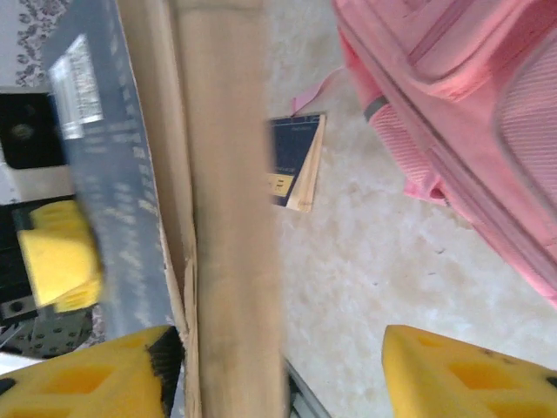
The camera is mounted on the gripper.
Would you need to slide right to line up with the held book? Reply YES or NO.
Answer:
YES
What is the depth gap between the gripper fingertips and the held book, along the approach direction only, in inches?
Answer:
about 14.9 inches
